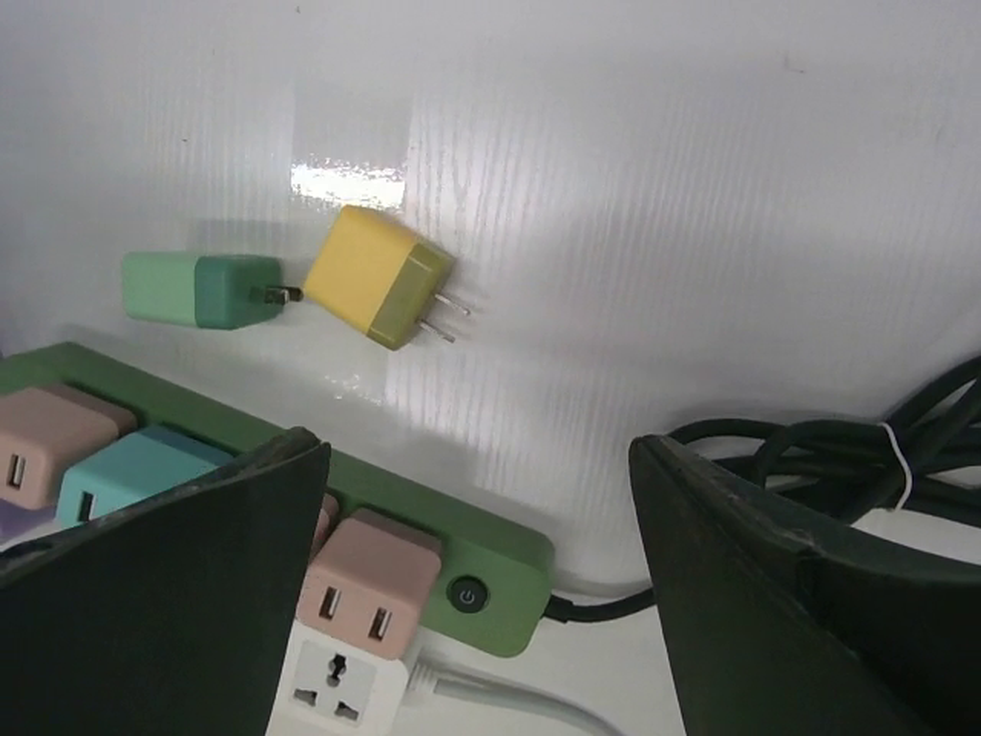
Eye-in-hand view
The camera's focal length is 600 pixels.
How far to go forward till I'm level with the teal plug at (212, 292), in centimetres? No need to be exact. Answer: approx. 8 centimetres
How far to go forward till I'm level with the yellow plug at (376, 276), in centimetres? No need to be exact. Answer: approx. 9 centimetres
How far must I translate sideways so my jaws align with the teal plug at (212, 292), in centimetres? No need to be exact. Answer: left: 10 centimetres
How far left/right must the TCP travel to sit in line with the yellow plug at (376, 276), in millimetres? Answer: left: 39 millimetres
